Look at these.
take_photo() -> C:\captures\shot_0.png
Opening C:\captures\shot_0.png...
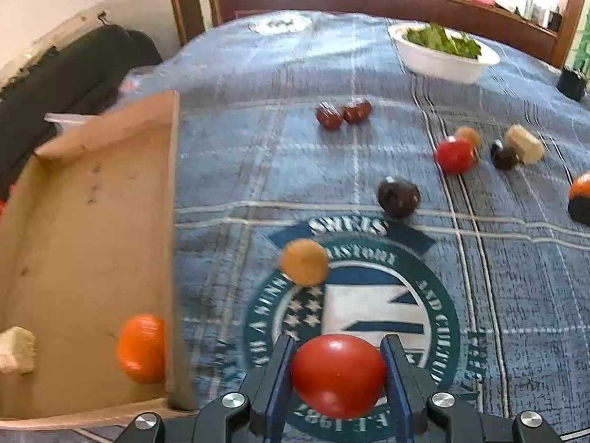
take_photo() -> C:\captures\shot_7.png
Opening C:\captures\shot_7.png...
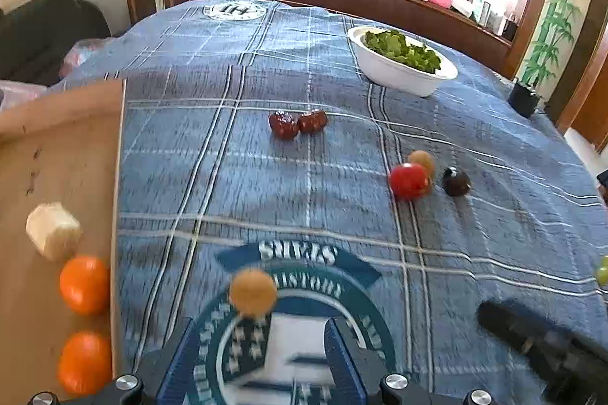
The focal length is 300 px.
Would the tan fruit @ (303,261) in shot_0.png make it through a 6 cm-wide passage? yes
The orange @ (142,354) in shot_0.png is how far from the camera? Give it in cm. About 11.4 cm.
